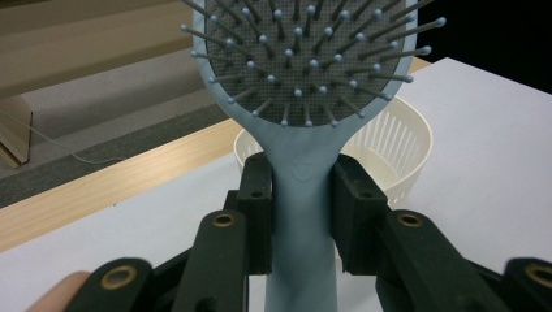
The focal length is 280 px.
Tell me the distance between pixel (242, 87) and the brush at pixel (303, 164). 1.2 inches.
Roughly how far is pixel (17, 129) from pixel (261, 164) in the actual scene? 74.4 inches.
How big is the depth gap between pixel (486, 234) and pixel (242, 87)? 7.3 inches.
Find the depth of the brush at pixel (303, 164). 3.5 inches.
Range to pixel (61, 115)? 65.8 inches.
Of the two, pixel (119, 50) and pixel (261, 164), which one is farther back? Pixel (119, 50).
